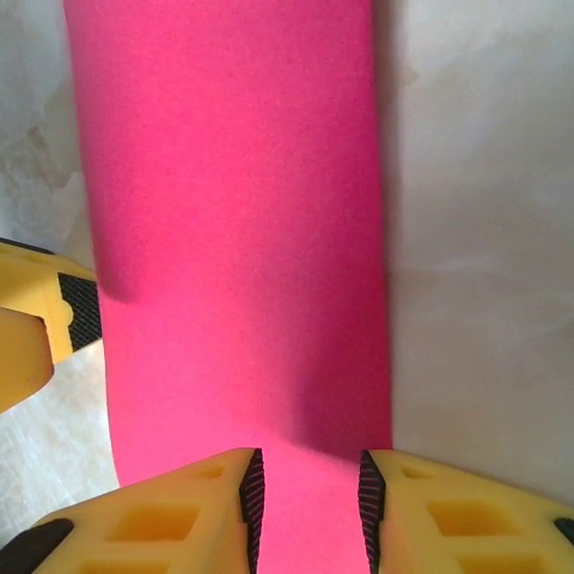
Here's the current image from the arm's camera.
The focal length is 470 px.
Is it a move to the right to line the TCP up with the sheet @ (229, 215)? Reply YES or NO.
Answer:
NO
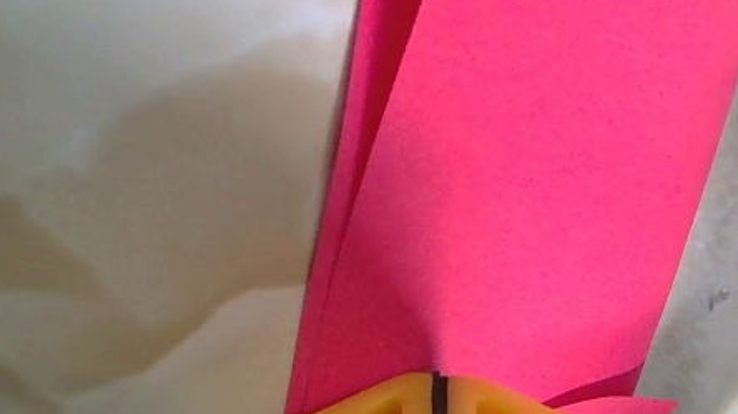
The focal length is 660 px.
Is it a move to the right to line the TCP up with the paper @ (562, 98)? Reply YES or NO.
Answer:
YES
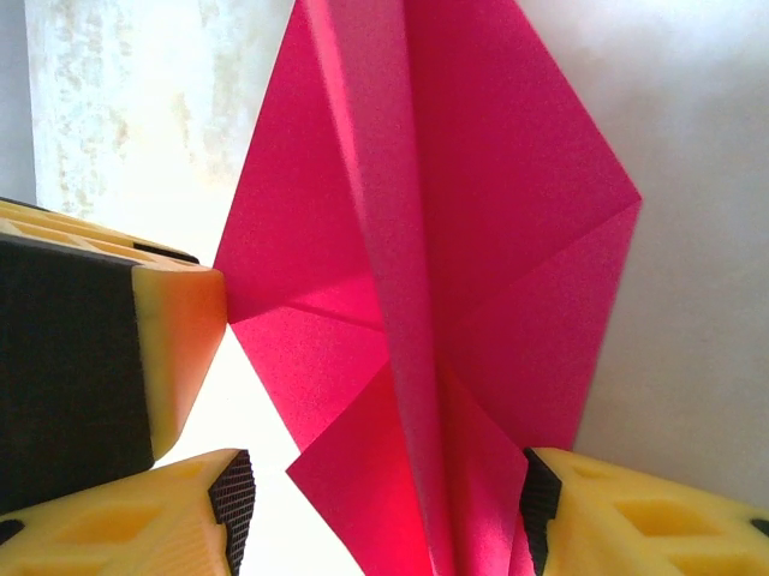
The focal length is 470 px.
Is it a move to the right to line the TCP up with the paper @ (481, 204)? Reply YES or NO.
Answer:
YES
